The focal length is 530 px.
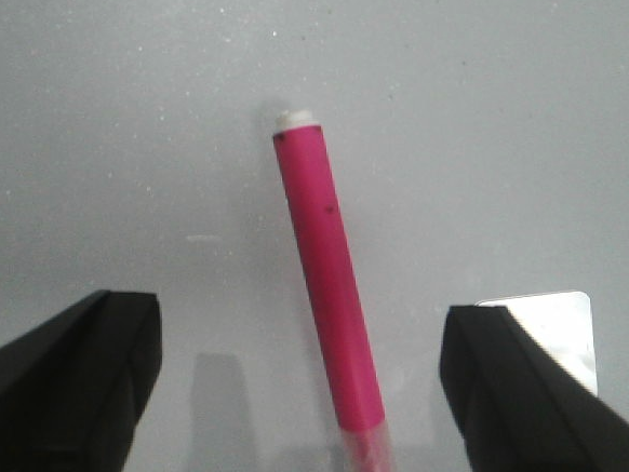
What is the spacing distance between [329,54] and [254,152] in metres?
0.040

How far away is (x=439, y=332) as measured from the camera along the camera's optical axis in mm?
180

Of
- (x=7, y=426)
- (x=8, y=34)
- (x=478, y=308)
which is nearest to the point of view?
(x=7, y=426)

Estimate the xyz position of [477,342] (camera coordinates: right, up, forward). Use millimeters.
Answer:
(29, -19, 96)

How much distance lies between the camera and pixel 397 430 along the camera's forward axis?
18.2 centimetres

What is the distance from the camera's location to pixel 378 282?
17.8 cm

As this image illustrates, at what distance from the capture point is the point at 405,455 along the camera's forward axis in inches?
7.19

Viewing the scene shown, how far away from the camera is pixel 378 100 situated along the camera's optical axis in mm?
174

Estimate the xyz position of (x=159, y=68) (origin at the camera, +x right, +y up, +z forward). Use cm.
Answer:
(-5.1, 5.5, 17.1)

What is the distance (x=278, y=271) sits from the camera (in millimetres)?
177

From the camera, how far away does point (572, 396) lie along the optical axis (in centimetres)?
8.3

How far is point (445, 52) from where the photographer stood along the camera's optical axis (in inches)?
6.81

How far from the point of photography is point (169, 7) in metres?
0.170

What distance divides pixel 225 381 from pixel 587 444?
126 millimetres

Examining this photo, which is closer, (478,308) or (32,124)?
(478,308)

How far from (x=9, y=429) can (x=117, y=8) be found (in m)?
0.142

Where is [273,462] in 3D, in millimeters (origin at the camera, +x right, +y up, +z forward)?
(-14, -76, 181)

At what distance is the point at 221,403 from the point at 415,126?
112mm

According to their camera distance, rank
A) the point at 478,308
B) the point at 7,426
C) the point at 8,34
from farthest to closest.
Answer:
the point at 8,34
the point at 478,308
the point at 7,426

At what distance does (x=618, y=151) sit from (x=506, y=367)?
4.78 inches

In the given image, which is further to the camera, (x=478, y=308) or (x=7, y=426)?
(x=478, y=308)
